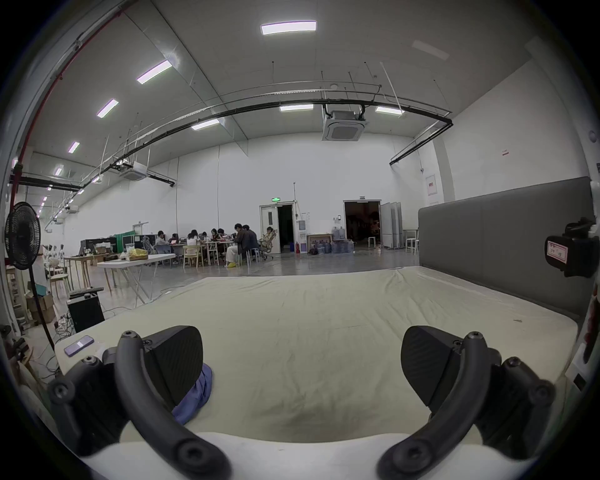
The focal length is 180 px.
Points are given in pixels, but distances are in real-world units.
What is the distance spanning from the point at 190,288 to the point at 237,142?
21.715 feet

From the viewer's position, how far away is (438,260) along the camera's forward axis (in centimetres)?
107.9

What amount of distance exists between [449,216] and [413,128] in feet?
27.055

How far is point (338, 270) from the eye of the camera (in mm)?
3884

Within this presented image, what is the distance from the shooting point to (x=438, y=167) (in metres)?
5.665

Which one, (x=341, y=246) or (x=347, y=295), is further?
(x=341, y=246)

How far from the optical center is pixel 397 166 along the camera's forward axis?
6.994 m

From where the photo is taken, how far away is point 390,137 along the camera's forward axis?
690.2cm

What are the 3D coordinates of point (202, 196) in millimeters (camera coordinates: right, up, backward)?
(-4559, 2057, -7291)

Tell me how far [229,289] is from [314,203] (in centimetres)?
643.7

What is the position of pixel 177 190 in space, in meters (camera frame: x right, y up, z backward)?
(-6.102, 2.477, -7.304)

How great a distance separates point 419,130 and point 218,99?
8.360 meters

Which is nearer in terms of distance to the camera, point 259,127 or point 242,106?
point 242,106

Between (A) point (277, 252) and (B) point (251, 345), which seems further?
(A) point (277, 252)

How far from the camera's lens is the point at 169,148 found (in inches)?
244.52

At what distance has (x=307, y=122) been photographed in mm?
6240

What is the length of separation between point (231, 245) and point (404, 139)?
906.9 cm

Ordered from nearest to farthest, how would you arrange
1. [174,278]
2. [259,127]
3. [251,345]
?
[251,345] < [174,278] < [259,127]

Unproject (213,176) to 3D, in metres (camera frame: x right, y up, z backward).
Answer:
(-4.014, 2.954, -7.245)

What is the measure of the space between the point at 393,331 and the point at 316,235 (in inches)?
249.38

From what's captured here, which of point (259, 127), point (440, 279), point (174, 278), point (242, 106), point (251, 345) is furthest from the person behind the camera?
point (259, 127)

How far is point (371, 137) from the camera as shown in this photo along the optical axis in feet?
22.786

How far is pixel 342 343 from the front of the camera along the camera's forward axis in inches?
19.32
